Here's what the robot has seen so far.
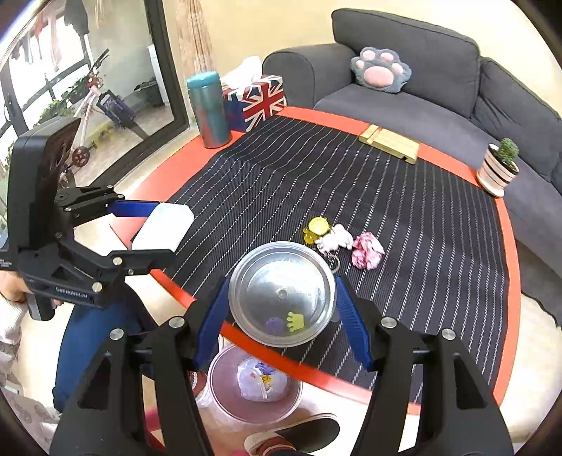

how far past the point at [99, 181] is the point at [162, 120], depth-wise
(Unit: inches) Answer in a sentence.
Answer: From the camera, the point at [162, 120] is more distant than the point at [99, 181] by 24.6 inches.
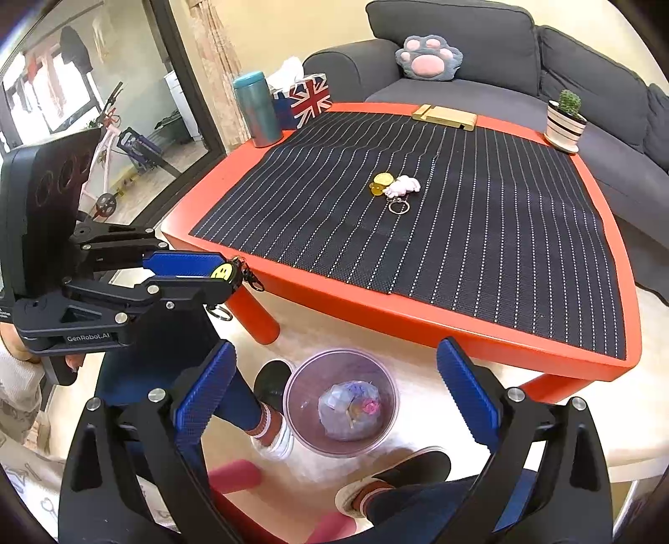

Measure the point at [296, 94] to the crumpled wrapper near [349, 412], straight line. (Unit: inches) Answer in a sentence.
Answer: Taking depth into account, the point at [296, 94] and the crumpled wrapper near [349, 412] are 28.5 inches apart.
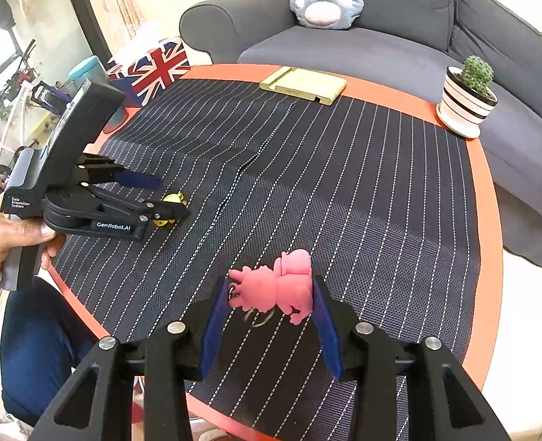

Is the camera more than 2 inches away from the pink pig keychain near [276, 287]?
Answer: yes
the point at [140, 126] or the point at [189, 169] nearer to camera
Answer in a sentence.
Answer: Between the point at [140, 126] and the point at [189, 169], the one that comes first in depth is the point at [189, 169].
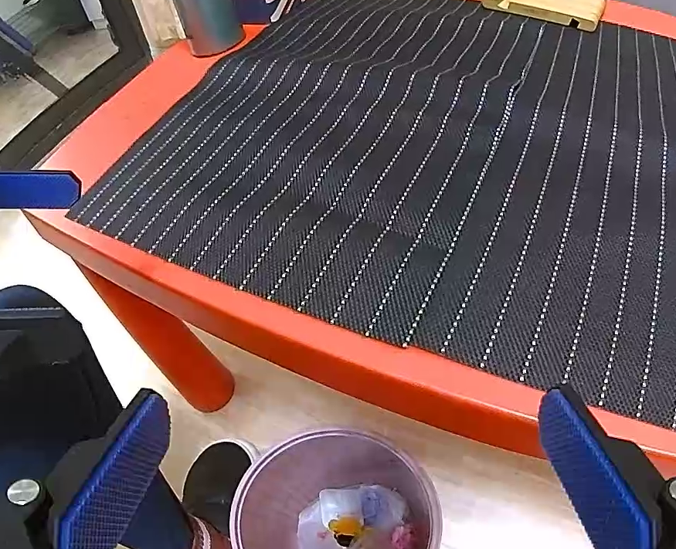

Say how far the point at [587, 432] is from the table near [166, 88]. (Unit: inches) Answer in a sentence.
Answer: The actual distance between the point at [587, 432] and the table near [166, 88] is close to 19.3 inches.
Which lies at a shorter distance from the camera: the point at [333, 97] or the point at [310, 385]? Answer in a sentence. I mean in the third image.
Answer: Looking at the point at [333, 97] and the point at [310, 385], the camera sits closer to the point at [310, 385].
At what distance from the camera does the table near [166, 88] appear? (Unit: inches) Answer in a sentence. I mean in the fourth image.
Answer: In camera coordinates, the table near [166, 88] has a depth of 17.8 inches.
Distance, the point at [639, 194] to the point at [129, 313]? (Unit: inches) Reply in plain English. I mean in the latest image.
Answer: Straight-line distance, the point at [639, 194] to the point at [129, 313]: 21.3 inches.
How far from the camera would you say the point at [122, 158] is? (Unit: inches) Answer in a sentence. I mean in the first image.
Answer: In camera coordinates, the point at [122, 158] has a depth of 44.2 inches.
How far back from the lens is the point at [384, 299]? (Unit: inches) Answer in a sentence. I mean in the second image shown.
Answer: The camera sees the point at [384, 299] at a depth of 8.7 inches.
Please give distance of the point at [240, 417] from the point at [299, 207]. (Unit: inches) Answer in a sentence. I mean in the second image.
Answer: The vector from the point at [240, 417] to the point at [299, 207] has a length of 14.9 inches.
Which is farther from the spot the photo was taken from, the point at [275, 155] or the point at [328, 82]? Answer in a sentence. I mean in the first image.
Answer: From the camera's viewpoint, the farther of the point at [275, 155] and the point at [328, 82] is the point at [328, 82].
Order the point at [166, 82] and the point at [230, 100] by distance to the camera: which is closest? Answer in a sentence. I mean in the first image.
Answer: Of the two, the point at [166, 82] and the point at [230, 100], the one nearest the camera is the point at [230, 100].
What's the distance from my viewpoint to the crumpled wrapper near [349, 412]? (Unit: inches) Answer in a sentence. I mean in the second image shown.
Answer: The crumpled wrapper near [349, 412] is at a depth of 21.5 inches.
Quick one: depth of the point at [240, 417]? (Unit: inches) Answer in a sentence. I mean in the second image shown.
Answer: The distance from the camera to the point at [240, 417] is 15.6 inches.
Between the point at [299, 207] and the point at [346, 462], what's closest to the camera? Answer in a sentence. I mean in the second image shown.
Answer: Depth-wise, of the point at [299, 207] and the point at [346, 462], the nearer is the point at [299, 207].
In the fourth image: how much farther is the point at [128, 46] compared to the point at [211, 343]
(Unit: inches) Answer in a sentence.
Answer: The range offset of the point at [128, 46] beyond the point at [211, 343] is 26.3 inches.
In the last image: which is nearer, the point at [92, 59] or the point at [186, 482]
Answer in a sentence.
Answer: Looking at the point at [92, 59] and the point at [186, 482], the camera sits closer to the point at [186, 482].
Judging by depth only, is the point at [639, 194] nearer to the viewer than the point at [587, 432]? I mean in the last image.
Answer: no
